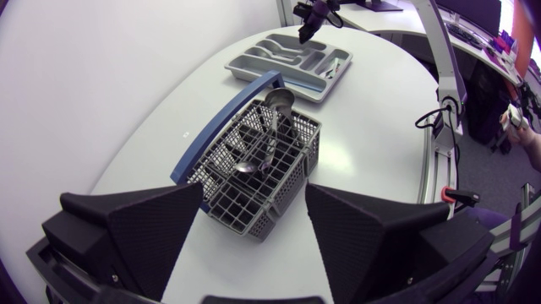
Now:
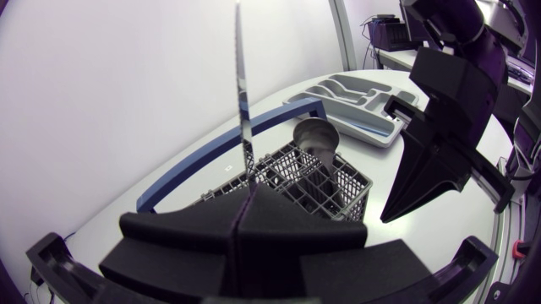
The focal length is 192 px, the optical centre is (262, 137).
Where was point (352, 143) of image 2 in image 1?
hidden
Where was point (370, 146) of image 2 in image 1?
[306, 102]
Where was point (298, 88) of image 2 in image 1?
[237, 49]
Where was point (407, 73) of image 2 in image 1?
[343, 31]
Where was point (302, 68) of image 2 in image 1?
[239, 27]
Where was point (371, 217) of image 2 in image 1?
hidden
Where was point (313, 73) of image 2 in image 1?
[250, 30]
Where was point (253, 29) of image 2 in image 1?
out of view
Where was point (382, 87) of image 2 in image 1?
[317, 45]
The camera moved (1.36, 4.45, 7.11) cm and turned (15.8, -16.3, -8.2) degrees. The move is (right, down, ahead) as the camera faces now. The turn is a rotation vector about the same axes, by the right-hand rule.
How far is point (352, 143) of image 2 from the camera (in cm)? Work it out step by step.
Same point in image 1: hidden, so can't triangulate
Depth by eye ~ 42.1 cm
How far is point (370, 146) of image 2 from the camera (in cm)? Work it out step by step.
Same point in image 1: (306, 102)
Lens distortion: too large to triangulate
Depth by eye ~ 39.1 cm
